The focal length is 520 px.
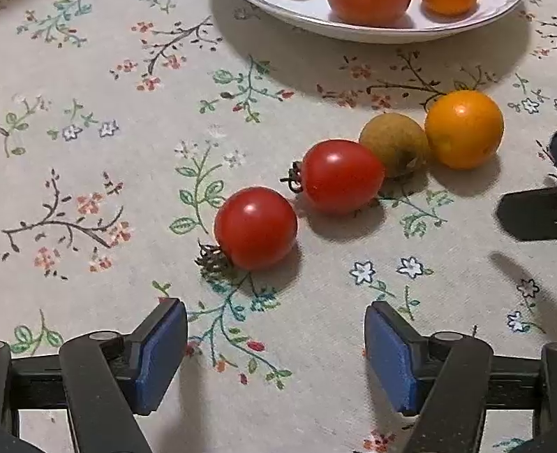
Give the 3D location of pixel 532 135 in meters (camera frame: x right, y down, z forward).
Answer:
(0.120, -0.042, 0.223)

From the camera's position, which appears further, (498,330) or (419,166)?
(419,166)

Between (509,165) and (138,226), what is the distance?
16.2cm

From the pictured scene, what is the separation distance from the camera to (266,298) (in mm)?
189

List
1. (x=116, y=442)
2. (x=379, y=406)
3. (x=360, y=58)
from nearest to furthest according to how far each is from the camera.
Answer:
1. (x=116, y=442)
2. (x=379, y=406)
3. (x=360, y=58)

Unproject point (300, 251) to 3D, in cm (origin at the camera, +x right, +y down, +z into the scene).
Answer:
(0.8, 0.9, 19.8)

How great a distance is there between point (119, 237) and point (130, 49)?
0.111 m

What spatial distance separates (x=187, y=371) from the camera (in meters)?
0.175

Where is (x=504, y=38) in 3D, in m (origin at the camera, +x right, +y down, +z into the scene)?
(0.125, -0.102, 0.254)

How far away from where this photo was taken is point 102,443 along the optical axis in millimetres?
66

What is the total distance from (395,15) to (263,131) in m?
0.088

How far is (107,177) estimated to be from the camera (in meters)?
0.214

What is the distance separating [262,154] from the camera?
0.220 m

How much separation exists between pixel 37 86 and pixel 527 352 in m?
0.256

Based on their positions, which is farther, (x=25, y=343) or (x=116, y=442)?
(x=25, y=343)

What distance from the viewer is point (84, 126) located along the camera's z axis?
22.9cm

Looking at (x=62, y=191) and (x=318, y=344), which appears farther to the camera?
(x=62, y=191)

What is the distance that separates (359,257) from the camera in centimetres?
19.6

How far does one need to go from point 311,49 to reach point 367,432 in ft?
0.591

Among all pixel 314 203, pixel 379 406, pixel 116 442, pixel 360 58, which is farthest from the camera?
pixel 360 58

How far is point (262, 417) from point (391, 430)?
44 millimetres

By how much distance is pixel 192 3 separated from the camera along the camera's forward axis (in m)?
0.272

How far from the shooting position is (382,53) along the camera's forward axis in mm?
248
